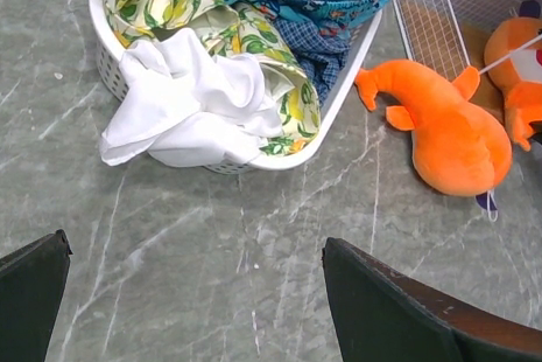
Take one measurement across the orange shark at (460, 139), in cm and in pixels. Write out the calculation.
Physical size ≈ 19.6 cm
Opposite edges: (399, 59), (496, 185)
Apparent size = √((496 − 399)² + (185 − 59)²) = 159 px
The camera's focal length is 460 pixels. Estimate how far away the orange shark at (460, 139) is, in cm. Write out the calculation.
Distance from the camera = focal length × physical size / apparent size = 460 × 19.6 / 159 = 56.7 cm
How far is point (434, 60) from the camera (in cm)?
69.8
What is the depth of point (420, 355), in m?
0.079
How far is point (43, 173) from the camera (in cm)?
37.9
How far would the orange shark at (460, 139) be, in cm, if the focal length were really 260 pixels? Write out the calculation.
Distance from the camera = focal length × physical size / apparent size = 260 × 19.6 / 159 = 32.1 cm
